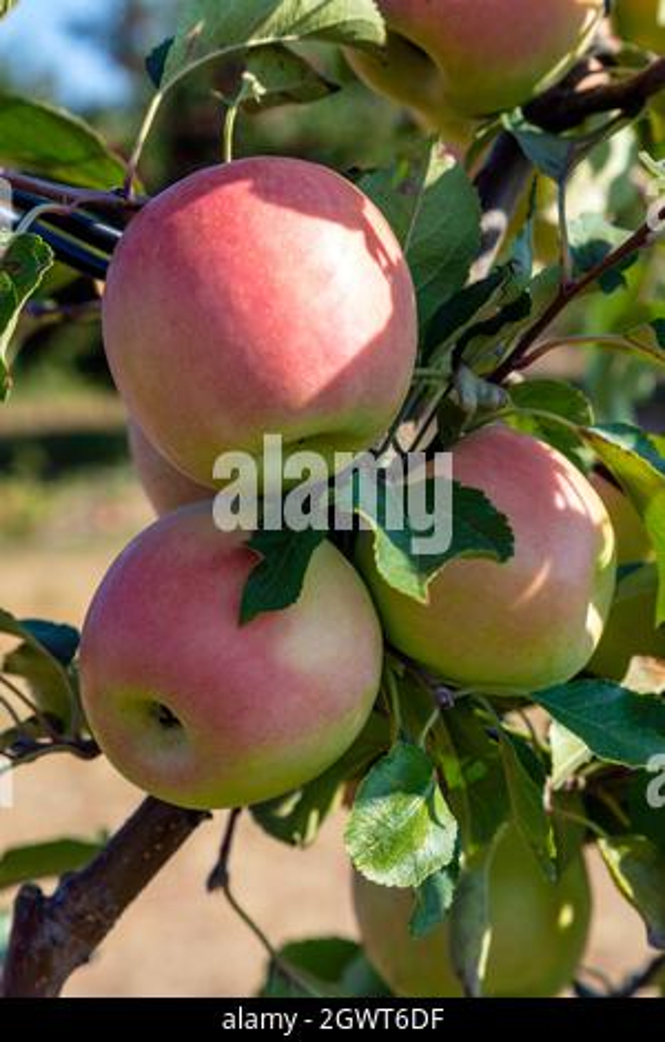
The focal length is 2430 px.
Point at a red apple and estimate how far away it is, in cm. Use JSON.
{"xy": [224, 668], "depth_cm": 58.9}
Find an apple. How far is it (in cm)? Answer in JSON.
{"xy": [260, 315], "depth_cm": 55.9}
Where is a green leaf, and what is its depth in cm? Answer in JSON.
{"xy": [431, 222], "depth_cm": 65.0}
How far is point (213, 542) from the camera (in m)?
0.604
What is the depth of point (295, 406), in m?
0.566
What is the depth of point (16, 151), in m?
0.738
